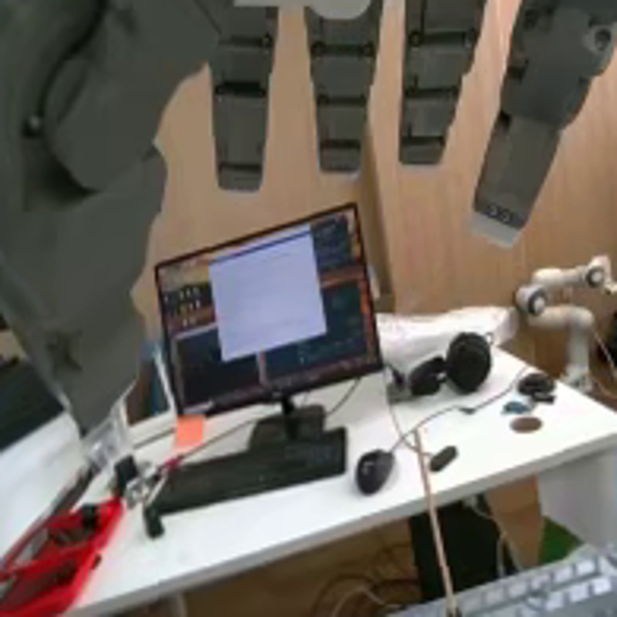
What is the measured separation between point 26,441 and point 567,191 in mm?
2912

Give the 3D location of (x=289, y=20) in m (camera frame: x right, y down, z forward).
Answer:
(-0.116, -1.333, 2.661)

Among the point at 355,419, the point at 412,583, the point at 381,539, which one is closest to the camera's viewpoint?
the point at 355,419

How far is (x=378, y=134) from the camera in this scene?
253.5 centimetres

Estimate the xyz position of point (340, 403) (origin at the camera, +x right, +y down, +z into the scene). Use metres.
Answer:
(0.087, 0.196, 1.185)

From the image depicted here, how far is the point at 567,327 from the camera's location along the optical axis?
2.35 meters

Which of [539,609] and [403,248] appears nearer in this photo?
[539,609]

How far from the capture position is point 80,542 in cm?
89.4

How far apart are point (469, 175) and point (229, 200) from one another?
1467 mm

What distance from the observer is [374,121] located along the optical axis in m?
2.53

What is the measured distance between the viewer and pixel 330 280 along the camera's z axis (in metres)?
1.07

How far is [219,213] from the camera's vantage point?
8.881 ft

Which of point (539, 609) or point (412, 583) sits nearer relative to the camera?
point (539, 609)

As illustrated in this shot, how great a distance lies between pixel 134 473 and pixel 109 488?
2.85 inches

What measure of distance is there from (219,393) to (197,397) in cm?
5.9

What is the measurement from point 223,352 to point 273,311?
0.15 m

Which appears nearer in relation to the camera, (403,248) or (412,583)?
(412,583)

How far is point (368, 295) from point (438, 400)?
25.5cm

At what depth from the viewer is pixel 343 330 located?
1.07 metres

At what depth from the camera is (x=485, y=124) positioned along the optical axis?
257.5 centimetres

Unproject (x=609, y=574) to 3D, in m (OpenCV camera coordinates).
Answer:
(0.302, 0.201, 0.426)

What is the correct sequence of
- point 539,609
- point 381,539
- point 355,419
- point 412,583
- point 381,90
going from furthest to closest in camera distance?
point 381,90
point 381,539
point 412,583
point 355,419
point 539,609

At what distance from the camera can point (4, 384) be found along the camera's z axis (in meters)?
1.12
